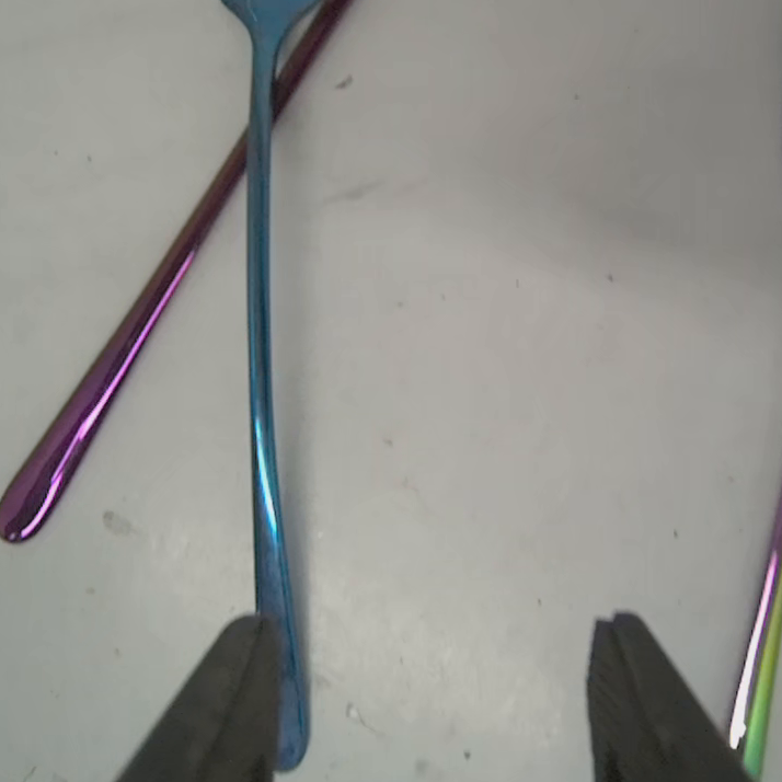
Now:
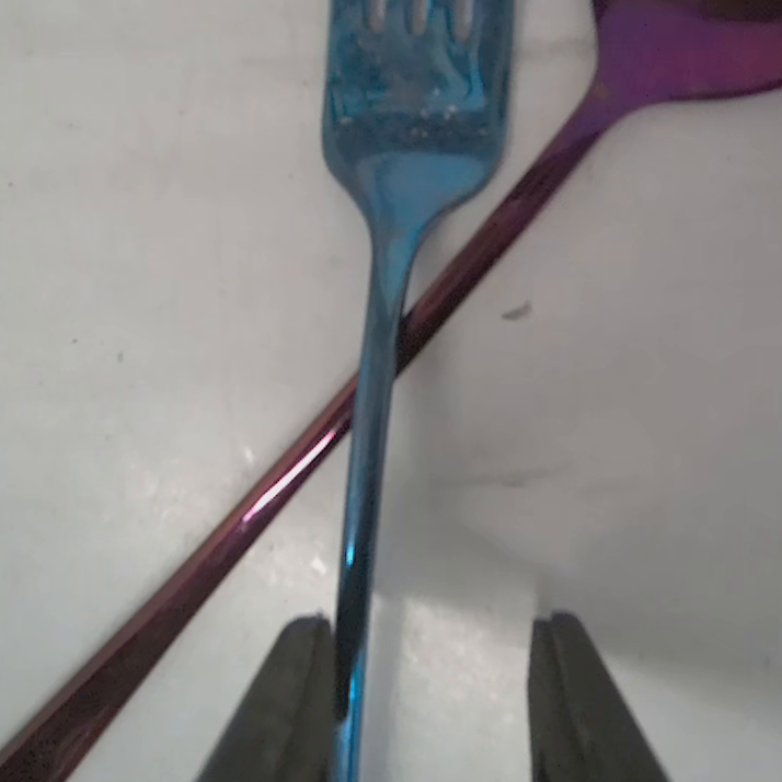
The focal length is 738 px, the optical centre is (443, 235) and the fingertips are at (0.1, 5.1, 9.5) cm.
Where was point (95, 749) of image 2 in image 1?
[87, 457]
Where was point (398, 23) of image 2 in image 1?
out of view
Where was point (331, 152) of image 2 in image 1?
out of view
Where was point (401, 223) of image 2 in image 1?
[269, 29]
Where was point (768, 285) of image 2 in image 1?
[486, 40]
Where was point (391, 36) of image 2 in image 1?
out of view
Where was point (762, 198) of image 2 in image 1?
out of view
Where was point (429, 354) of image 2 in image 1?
[290, 111]
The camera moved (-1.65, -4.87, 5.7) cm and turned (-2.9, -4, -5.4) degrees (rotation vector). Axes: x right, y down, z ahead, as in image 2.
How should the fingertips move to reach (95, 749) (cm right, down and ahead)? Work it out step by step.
In image 1: (87, 457)
Lens distortion: small
Corrected for the turn = (87, 457) rotated by (2.9, 4, 5.4) degrees = (136, 380)
Parallax in y = 380 − 749 = -369 px
Pixels from centre = 380 − 235 = 145 px
Depth = (focal length × move down − pixels from centre × move ahead) ÷ parallax = (738 × (-4.87) − 145 × 5.7) ÷ (-369) = (-3594.06 − 826.5) ÷ (-369) = -4420.56 ÷ (-369) = 12.0 cm
Right of the camera ≈ -5.7 cm
Down from the camera ≈ 7.8 cm
From the fingertips = (right, down, depth) − fingertips = (-5.7, 7.8, 12.0) − (0.1, 5.1, 9.5) = (-5.8, 2.7, 2.5) cm
Would closing now pinch that exact spot? no
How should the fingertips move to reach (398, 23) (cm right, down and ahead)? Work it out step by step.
In image 1: out of view, so can't triangulate
Depth by eye ≈ 8.8 cm
Right of the camera ≈ -0.5 cm
Down from the camera ≈ -2.3 cm
From the fingertips = (right, down, depth) − fingertips = (-0.5, -2.3, 8.8) − (0.1, 5.1, 9.5) = (-0.6, -7.4, -0.7) cm
Would closing now pinch that exact spot? no
